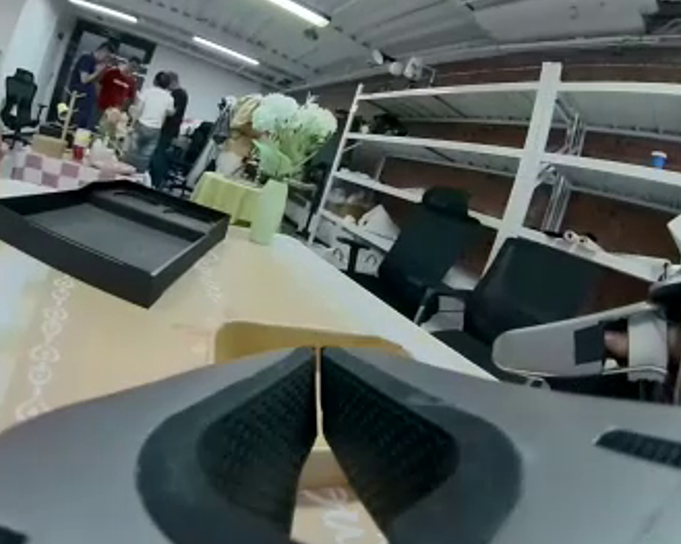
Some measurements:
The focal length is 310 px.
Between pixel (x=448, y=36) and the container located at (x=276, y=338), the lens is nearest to the container located at (x=276, y=338).
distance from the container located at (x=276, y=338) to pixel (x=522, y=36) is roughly 2.86 m
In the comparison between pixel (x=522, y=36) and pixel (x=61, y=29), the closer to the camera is pixel (x=522, y=36).
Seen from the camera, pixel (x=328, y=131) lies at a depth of 0.50 m.
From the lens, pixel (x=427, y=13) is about 2.33 m away.
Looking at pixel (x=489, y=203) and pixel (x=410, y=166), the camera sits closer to pixel (x=489, y=203).
